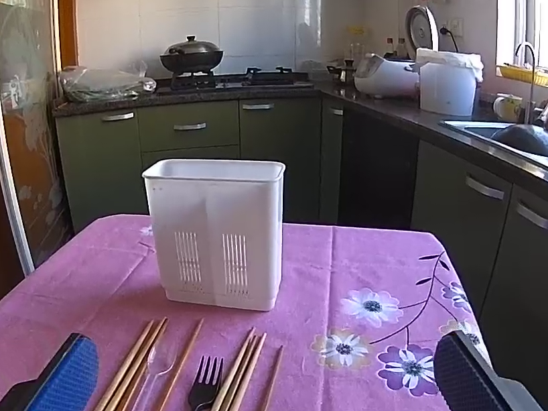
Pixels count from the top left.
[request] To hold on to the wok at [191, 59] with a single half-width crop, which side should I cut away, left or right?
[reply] Right.
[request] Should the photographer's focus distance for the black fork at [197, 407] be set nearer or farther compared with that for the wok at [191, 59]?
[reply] Nearer.
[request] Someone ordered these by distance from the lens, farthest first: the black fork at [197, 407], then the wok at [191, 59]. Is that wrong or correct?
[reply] Wrong.
